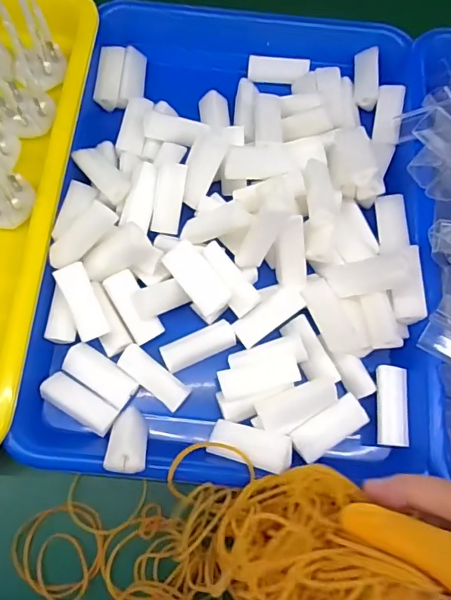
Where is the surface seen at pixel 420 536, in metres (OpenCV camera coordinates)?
(0.079, 0.096, 0.205)

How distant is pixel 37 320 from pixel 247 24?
274mm

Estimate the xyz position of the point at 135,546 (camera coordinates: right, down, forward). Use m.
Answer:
(-0.051, 0.141, 0.283)

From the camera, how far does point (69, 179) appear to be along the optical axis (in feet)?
1.030

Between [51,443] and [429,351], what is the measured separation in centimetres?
22.4

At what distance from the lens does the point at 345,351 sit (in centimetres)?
29.5

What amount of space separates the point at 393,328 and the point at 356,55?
0.723 ft

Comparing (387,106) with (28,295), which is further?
(387,106)

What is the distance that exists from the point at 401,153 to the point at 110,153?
203 millimetres

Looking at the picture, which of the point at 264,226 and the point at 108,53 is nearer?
the point at 264,226

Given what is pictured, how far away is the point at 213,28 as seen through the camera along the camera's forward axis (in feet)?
1.234

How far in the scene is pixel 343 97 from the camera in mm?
358

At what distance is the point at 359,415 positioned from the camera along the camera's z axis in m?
0.289

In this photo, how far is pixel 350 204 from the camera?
328mm

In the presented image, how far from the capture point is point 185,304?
30.4cm

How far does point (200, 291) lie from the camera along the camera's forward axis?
292 mm

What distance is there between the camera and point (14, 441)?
10.52 inches

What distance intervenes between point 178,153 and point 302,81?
11.7cm

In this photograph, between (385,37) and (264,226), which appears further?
(385,37)

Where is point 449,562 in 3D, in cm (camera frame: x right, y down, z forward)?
(8.7, 10.2, 19.6)

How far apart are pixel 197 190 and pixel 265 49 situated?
0.492ft
